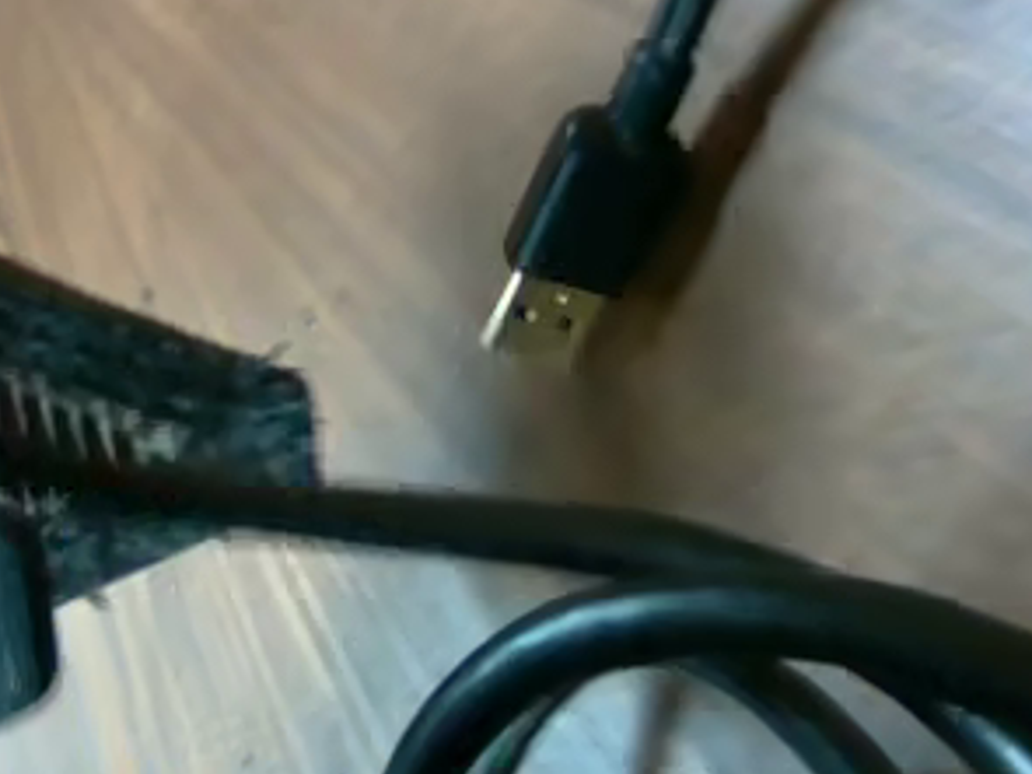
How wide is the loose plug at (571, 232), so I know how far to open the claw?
16 millimetres
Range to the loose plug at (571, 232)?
Roughly 130 millimetres.
